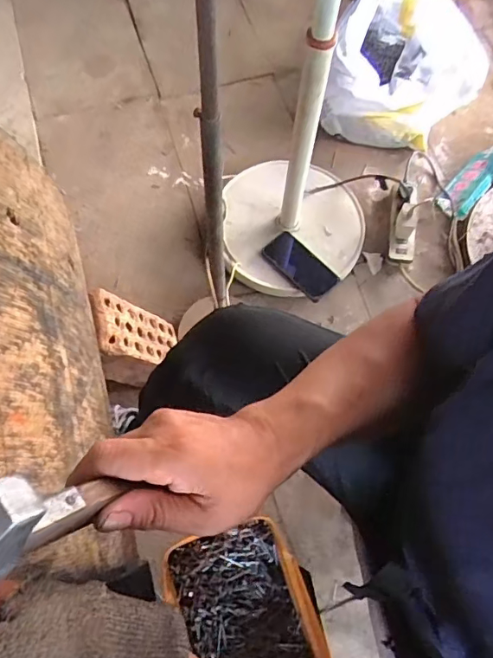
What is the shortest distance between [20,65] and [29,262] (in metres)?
1.087

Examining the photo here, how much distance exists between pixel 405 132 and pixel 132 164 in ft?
2.072

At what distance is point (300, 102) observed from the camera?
74.4cm

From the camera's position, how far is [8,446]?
0.346m

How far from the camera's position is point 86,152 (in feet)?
3.696

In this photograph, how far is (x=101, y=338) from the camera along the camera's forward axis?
2.403ft

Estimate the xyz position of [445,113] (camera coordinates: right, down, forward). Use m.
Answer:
(0.468, -0.505, 1.163)

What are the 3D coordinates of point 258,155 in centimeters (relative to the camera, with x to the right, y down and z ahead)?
(2.9, -43.7, 124.6)

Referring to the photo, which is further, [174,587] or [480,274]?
[174,587]

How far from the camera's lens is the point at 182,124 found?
3.828 feet

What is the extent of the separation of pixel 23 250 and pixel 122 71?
3.244 feet

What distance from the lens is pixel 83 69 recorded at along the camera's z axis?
4.095 ft

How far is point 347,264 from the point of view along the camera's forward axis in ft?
3.307

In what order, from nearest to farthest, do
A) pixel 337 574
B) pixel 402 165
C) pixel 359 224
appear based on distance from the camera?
pixel 337 574 → pixel 359 224 → pixel 402 165

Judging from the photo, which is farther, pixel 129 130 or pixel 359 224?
pixel 129 130

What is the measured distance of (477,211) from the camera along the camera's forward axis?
1.080 m

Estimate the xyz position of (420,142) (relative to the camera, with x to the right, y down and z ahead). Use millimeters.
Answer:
(411, -440, 1167)

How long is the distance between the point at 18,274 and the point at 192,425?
0.774 ft

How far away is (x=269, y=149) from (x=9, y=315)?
38.59 inches

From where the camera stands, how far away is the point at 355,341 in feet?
1.367

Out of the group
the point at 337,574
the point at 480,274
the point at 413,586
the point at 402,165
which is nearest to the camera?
the point at 480,274

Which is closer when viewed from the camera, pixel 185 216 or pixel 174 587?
pixel 174 587

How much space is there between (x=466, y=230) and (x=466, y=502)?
3.008ft
